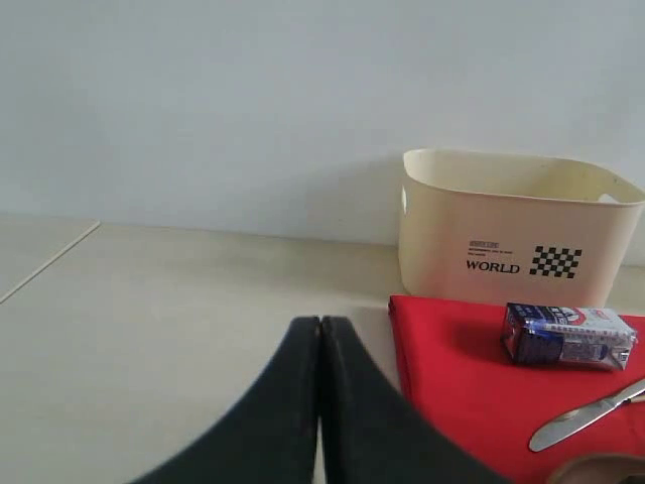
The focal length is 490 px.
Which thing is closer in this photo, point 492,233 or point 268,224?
point 492,233

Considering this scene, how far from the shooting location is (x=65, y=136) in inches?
25.65

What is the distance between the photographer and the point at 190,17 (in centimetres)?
57.9

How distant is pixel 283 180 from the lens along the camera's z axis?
653mm

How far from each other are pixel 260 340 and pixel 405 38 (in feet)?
1.214

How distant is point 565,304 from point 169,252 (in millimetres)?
466

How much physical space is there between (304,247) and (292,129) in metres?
0.155

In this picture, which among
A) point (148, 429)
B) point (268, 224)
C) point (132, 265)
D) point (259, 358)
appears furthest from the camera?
point (268, 224)

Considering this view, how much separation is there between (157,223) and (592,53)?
58.0 centimetres

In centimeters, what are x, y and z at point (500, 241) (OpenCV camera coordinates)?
(18.5, 2.3, 51.3)

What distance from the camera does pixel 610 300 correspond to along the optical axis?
572mm

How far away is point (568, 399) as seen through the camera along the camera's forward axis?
37.8 cm

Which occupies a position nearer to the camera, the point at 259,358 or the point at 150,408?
the point at 150,408

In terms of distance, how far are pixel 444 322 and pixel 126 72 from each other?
1.547 feet

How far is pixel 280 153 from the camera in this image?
638 mm

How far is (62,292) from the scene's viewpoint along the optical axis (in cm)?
52.8

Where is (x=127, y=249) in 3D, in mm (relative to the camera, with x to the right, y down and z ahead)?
(-242, 38, 626)

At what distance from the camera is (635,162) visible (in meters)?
0.610

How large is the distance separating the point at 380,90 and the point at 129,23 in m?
0.305

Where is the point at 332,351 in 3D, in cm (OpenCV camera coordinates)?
(0.2, 2.6, 9.7)

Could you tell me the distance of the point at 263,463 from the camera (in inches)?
2.41

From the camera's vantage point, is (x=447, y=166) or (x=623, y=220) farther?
(x=447, y=166)

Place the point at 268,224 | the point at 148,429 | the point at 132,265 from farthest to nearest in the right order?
the point at 268,224 > the point at 132,265 > the point at 148,429
